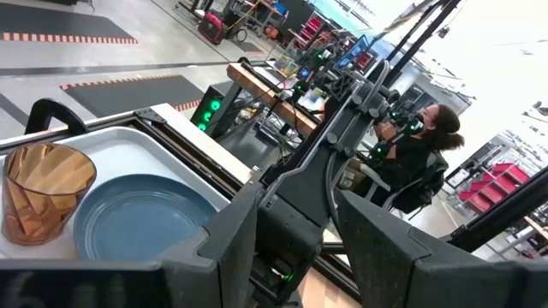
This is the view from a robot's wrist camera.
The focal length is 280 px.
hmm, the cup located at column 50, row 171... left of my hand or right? left
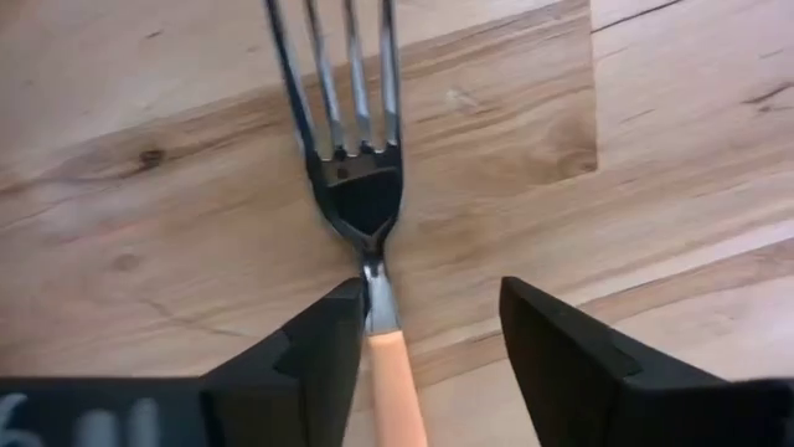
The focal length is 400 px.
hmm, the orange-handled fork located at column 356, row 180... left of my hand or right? left
